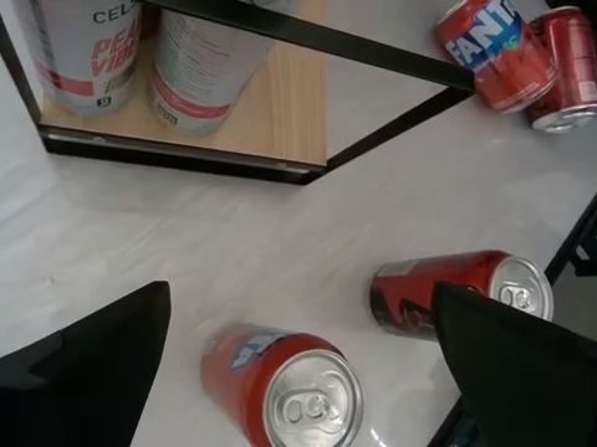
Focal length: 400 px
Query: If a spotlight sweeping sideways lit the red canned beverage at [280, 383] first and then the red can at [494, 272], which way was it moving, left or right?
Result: right
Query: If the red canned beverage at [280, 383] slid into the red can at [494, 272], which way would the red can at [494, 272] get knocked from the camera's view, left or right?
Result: right
